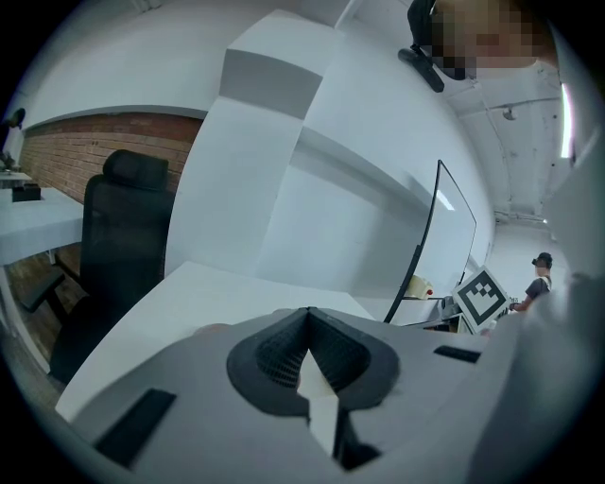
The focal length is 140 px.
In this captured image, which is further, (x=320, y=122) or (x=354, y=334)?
(x=320, y=122)

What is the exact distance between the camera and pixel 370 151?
0.63 meters

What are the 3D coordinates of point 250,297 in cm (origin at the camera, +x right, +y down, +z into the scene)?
(-17.7, 18.9, 43.2)

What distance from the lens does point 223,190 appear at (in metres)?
0.48

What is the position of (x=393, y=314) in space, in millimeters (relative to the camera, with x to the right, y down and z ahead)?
(506, 422, 676)

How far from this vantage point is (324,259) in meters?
0.85

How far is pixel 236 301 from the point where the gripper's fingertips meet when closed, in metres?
0.37

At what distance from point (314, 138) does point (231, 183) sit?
0.44 metres

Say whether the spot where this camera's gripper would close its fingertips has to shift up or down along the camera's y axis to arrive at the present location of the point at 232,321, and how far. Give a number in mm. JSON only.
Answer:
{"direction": "down", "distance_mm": 151}

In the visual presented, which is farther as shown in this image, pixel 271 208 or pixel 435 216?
pixel 435 216

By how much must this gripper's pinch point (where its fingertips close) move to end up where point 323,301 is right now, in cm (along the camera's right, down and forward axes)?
(7.6, 20.9, 46.8)

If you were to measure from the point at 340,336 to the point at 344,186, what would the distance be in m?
0.83

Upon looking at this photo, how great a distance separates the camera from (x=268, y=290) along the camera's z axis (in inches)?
20.31

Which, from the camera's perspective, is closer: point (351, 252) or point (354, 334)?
point (354, 334)

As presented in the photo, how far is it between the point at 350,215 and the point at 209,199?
734mm

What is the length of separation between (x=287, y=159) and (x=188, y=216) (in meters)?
0.46

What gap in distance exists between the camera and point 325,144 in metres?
0.62

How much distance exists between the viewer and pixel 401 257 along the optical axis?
1.04 meters

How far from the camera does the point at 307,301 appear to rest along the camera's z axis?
1.762 feet

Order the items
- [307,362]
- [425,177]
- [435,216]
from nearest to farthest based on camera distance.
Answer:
1. [307,362]
2. [435,216]
3. [425,177]

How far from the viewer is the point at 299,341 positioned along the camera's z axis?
9.1cm

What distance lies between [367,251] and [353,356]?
3.130ft

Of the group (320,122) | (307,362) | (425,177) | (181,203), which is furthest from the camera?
(425,177)

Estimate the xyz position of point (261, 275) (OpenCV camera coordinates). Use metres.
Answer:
(-0.240, 0.201, 0.768)

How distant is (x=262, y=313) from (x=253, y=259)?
0.24m

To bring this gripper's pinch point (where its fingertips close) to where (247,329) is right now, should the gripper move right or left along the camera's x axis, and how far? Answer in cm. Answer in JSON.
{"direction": "left", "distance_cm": 4.2}

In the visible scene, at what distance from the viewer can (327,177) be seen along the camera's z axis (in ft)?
2.47
